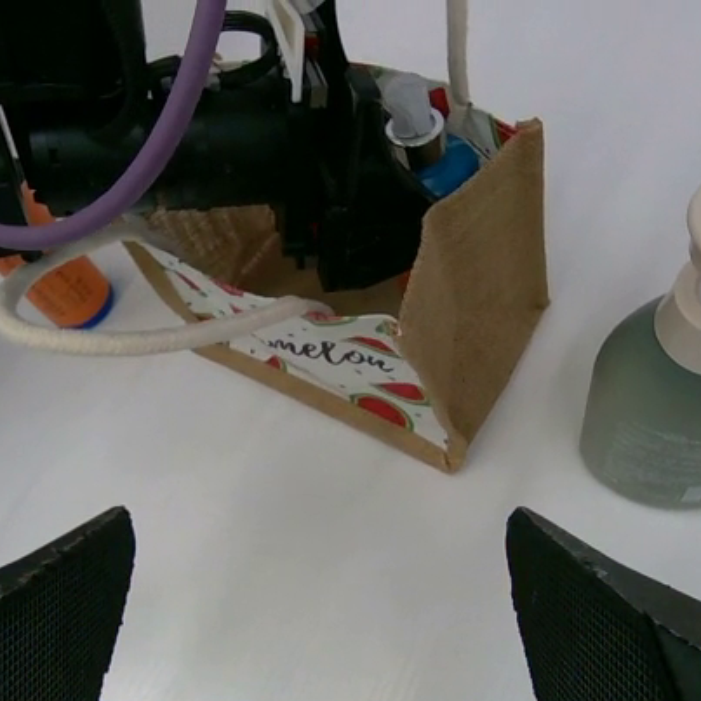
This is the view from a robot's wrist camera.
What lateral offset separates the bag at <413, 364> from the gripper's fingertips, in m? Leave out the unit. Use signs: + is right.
+0.041
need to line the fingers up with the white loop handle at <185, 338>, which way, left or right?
left
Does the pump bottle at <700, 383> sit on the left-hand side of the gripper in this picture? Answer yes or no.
No.
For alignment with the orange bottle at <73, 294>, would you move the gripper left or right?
left
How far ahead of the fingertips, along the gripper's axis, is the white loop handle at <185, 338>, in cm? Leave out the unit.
11.8
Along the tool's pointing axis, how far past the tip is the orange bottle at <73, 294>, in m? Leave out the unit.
0.325
